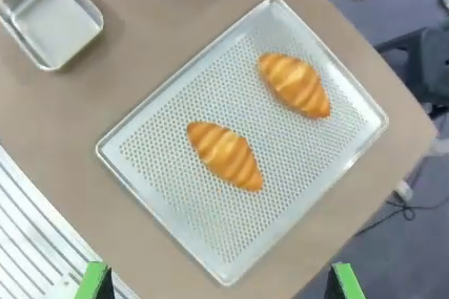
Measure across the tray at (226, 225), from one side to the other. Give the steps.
Actual size ≈ 30.7 cm
Edges: (182, 69), (310, 206)
Apparent size = √((310 - 182)² + (206 - 69)²) = 187 px
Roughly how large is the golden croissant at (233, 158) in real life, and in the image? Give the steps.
Actual size ≈ 13.1 cm
Edges: (187, 130), (261, 176)
Apparent size = √((261 - 187)² + (176 - 130)²) = 87 px
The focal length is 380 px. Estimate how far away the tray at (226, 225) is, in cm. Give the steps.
Depth = focal length · actual size / apparent size = 380 · 30.7 / 187 = 62.4 cm
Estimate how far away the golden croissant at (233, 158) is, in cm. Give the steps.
Depth = focal length · actual size / apparent size = 380 · 13.1 / 87 = 57.2 cm
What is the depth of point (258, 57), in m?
0.623
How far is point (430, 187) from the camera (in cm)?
161.4
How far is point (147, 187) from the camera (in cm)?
58.6
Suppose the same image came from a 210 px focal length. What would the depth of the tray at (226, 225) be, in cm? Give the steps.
Depth = focal length · actual size / apparent size = 210 · 30.7 / 187 = 34.5 cm
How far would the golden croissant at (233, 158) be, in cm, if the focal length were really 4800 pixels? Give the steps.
Depth = focal length · actual size / apparent size = 4800 · 13.1 / 87 = 722.8 cm
